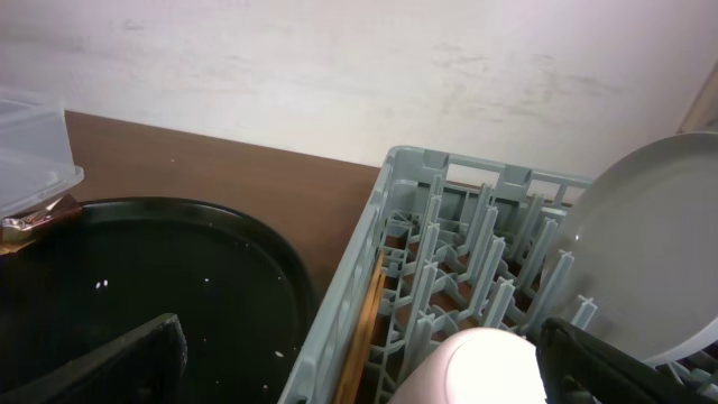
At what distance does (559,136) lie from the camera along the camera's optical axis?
557mm

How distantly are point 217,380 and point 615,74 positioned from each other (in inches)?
24.01

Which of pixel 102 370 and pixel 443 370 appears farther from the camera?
pixel 443 370

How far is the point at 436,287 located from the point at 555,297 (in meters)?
0.102

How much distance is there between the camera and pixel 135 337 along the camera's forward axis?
3.02 inches

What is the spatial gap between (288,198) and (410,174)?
0.173m

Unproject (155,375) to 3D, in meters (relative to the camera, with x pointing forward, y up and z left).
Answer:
(0.083, -0.040, 0.046)

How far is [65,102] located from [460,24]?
0.742 m

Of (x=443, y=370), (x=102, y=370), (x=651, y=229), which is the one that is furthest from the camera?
(x=651, y=229)

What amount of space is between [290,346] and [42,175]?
38.3cm

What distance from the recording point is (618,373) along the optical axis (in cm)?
6.7

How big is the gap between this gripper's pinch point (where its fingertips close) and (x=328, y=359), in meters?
0.109

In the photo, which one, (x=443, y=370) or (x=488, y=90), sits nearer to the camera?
(x=443, y=370)

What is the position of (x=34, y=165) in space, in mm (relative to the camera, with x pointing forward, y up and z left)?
(419, 41, 374)

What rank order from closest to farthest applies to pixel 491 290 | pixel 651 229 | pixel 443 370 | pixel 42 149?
1. pixel 443 370
2. pixel 651 229
3. pixel 491 290
4. pixel 42 149

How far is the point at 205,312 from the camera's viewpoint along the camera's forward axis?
1.016 ft

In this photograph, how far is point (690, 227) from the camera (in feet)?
0.859

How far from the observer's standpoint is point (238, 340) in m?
0.290

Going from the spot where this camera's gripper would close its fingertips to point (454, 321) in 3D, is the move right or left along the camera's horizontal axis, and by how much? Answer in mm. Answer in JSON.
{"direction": "right", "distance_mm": 86}

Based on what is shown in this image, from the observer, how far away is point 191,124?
670mm

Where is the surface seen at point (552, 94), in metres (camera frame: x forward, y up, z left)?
(0.534, 0.156, -0.290)

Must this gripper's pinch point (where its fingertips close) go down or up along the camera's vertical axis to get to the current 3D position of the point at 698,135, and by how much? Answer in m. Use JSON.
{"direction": "up", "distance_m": 0.085}

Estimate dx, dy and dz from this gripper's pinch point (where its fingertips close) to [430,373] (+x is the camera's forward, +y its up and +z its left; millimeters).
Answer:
(48, -33, -30)

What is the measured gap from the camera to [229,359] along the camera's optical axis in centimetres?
27.4

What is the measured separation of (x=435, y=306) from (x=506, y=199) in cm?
19.5

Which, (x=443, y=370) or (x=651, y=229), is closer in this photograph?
(x=443, y=370)

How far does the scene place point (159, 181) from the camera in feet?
1.672
